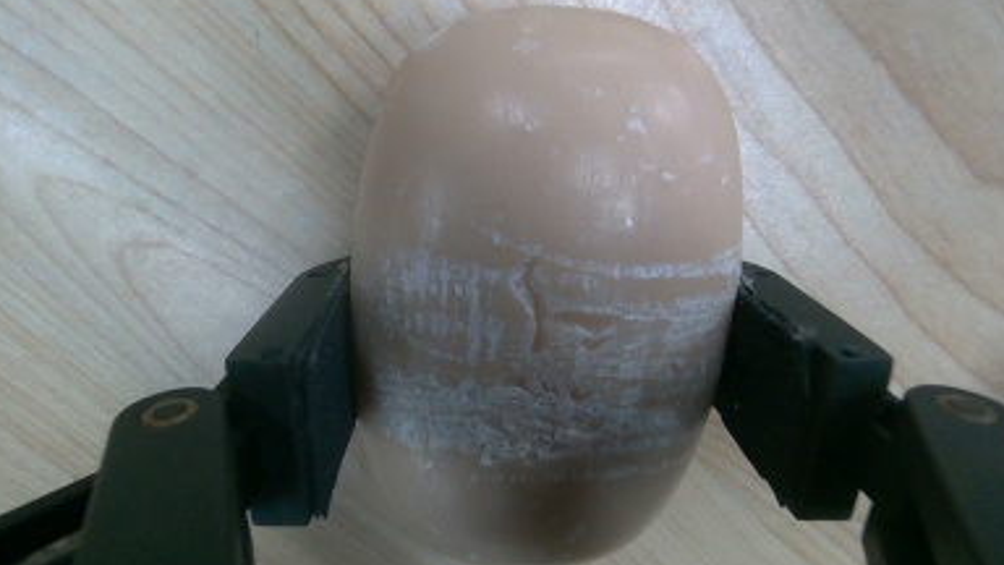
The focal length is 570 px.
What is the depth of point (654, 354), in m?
0.071
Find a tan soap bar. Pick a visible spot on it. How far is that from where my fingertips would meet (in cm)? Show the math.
Where the fingertips would meet: pixel (545, 312), depth ~ 11.2 cm
Tan soap bar: pixel (550, 281), depth ~ 6.5 cm
Forward = object depth - fingertip depth = 6.5 - 11.2 = -4.7 cm
Right of the fingertips ~ -0.3 cm
Down from the fingertips ~ -0.6 cm
Distance = sqrt(forward**2 + right**2 + down**2) = sqrt((-4.7)**2 + (-0.3)**2 + (-0.6)**2) = 4.7 cm
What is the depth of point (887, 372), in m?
0.066
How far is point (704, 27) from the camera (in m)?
0.090
